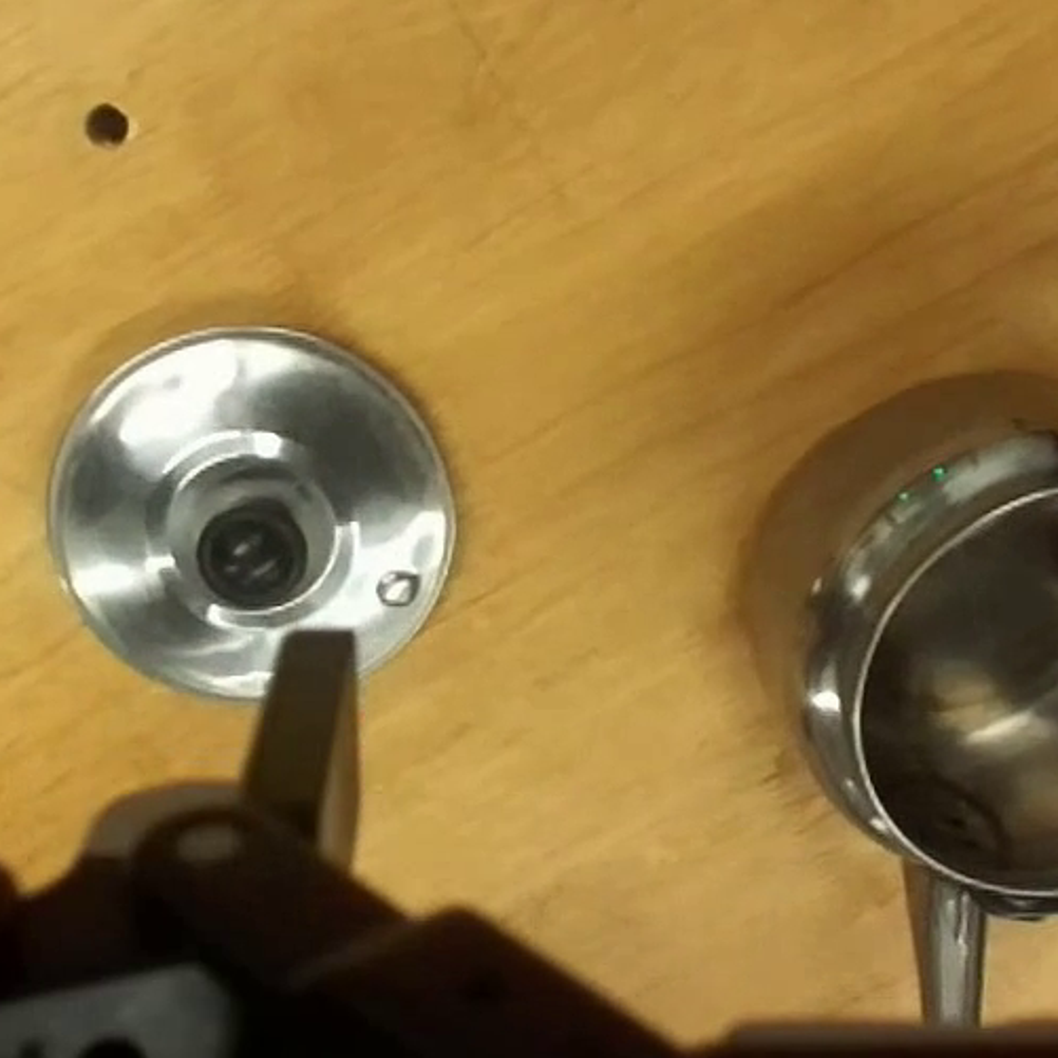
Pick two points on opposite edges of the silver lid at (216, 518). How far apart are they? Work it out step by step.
True size ≈ 9.4 cm
Edge pixels: (56, 562), (441, 457)
Size in pixels = √((441 − 56)² + (562 − 457)²) = 399 px
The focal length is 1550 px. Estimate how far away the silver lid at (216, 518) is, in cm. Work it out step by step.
Distance = focal length × true size ÷ size in pixels = 1550 × 9.4 ÷ 399 = 36.5 cm
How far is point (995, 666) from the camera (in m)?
0.40
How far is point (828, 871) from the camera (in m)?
0.42
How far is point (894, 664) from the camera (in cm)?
38.7
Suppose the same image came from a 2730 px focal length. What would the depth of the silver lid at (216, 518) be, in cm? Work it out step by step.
Distance = focal length × true size ÷ size in pixels = 2730 × 9.4 ÷ 399 = 64.3 cm
